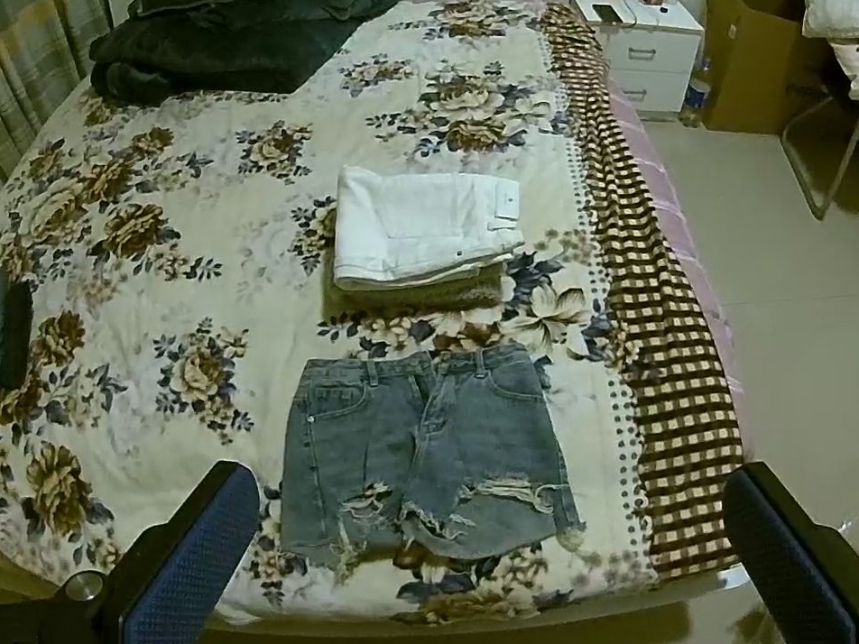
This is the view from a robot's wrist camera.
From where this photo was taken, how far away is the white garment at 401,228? about 0.955 m
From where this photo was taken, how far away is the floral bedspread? about 1.095 m
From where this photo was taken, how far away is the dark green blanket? about 1.416 m
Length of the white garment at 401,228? about 0.318 m
